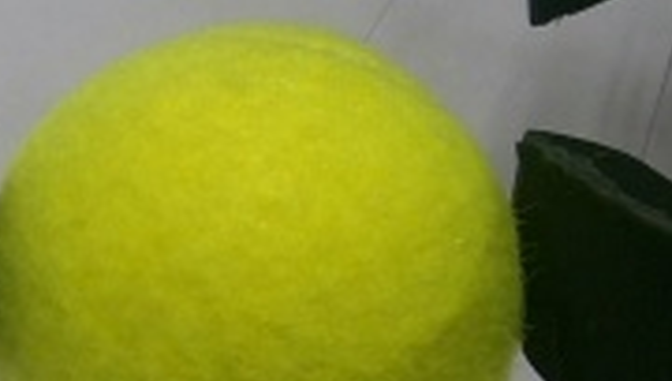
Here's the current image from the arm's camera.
Q: From where the camera stands, is the ball at column 252, row 296 or the spot at column 636, row 87 closer?
A: The ball at column 252, row 296.
Q: How far off is the ball at column 252, row 296 from the spot at column 502, row 113?
A: Straight line: 0.216 m.
Q: What is the distance between the camera and the spot at column 106, row 282?
A: Approximately 0.068 m.
Q: What's the depth of the spot at column 225, row 296 in this frame?
A: The camera is 0.067 m from the spot at column 225, row 296.
Q: depth check: the spot at column 20, row 274 vs the spot at column 502, row 113, which is farther
A: The spot at column 502, row 113 is further.
Q: distance camera the spot at column 255, row 289
A: 0.067 m.
Q: Give the depth of the spot at column 468, row 367 relative to the camera.
A: Roughly 0.076 m.
